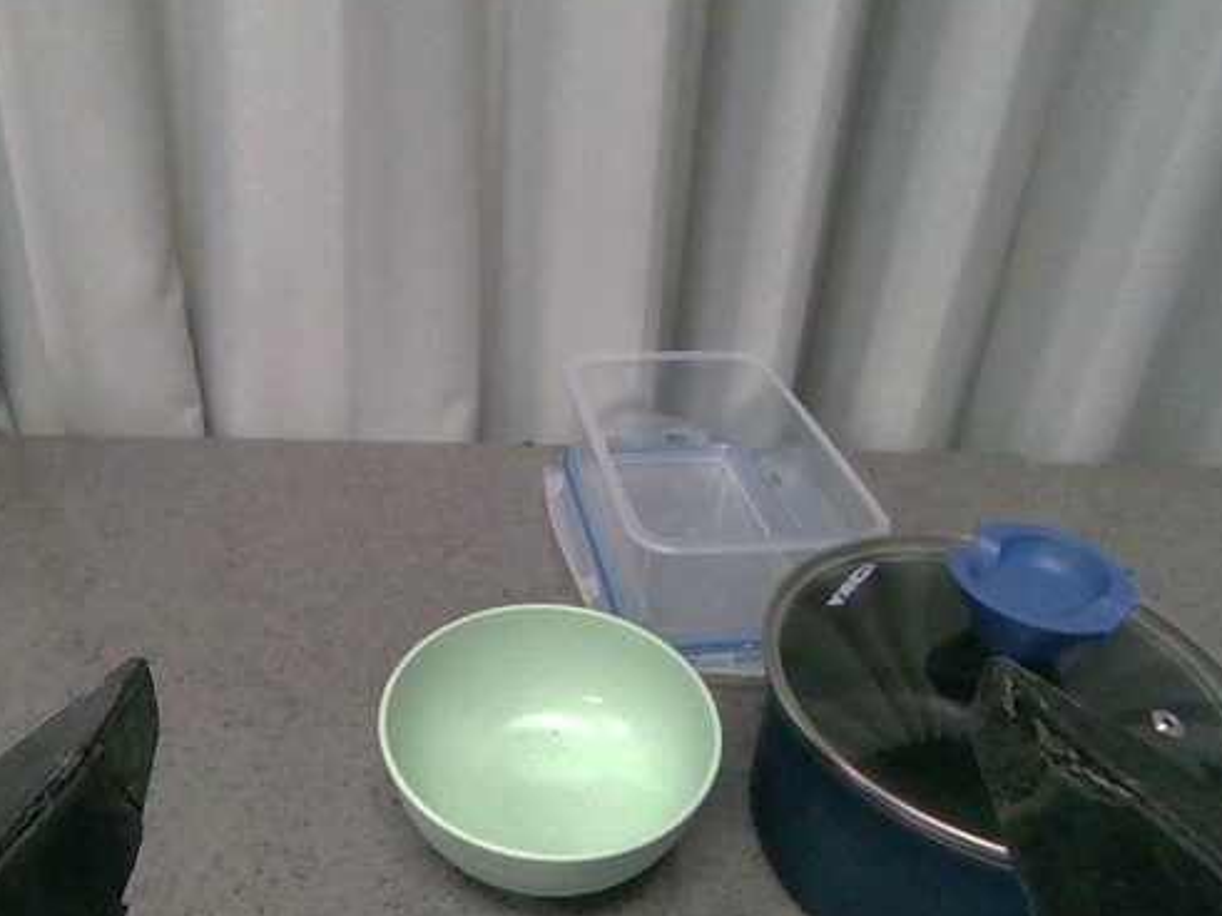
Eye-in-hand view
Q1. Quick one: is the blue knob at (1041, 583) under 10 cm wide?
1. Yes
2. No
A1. 1.

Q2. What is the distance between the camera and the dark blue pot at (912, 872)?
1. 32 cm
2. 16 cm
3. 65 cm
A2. 1.

